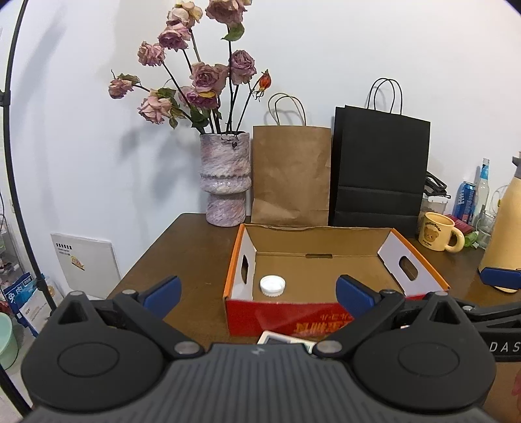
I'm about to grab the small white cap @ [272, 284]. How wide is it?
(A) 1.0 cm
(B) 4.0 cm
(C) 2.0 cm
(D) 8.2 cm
B
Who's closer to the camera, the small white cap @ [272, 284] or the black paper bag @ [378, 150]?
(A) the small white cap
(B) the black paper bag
A
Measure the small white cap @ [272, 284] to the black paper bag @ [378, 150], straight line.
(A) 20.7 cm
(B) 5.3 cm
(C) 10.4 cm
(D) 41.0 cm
D
